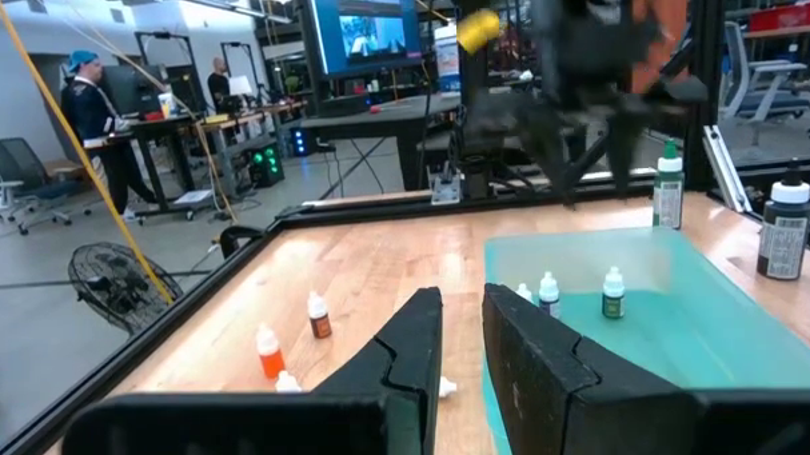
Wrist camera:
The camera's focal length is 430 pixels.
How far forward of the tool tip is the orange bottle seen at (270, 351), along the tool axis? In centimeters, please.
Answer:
about 22.5 cm
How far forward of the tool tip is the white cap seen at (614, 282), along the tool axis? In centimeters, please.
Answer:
about 25.8 cm
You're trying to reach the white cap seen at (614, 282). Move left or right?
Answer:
right
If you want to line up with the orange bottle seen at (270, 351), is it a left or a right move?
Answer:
left
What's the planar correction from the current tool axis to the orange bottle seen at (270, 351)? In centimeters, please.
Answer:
14.3 cm to the left / 18.6 cm down
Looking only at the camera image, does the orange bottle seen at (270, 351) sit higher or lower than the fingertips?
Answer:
lower
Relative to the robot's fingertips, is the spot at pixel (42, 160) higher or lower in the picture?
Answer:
higher
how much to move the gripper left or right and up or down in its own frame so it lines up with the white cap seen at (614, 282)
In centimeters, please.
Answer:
17.0 cm to the right / 13.2 cm down
